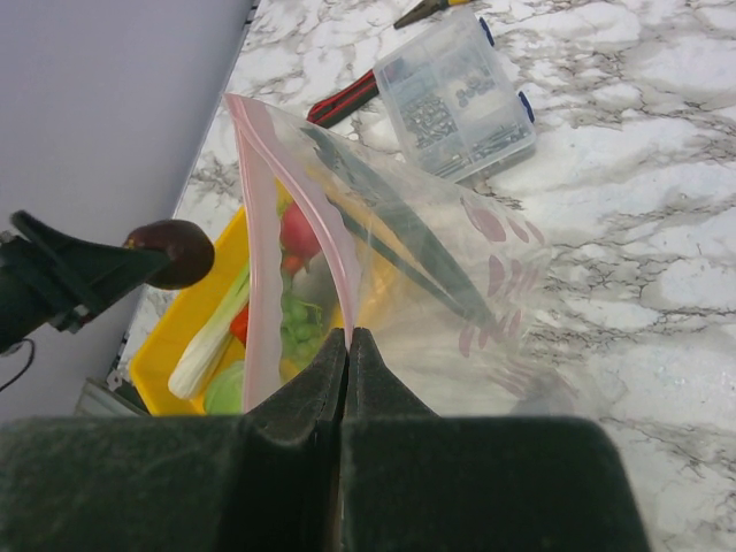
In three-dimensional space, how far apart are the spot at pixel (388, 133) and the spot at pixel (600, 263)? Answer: The spot at pixel (388, 133) and the spot at pixel (600, 263) are 30.5 centimeters apart.
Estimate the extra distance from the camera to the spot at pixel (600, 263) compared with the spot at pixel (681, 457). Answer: Subtracting the depth of the spot at pixel (681, 457) from that of the spot at pixel (600, 263) gives 6.4 centimeters.
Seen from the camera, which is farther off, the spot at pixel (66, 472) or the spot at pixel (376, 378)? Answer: Ranking the spot at pixel (66, 472) and the spot at pixel (376, 378) by depth, the farther comes out as the spot at pixel (376, 378).
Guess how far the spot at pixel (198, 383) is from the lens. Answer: From where the picture was taken, the spot at pixel (198, 383) is about 58.7 centimeters away.
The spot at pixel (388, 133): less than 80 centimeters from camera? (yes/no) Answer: yes
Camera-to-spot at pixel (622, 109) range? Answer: The z-distance from the camera to the spot at pixel (622, 109) is 45.4 centimeters.
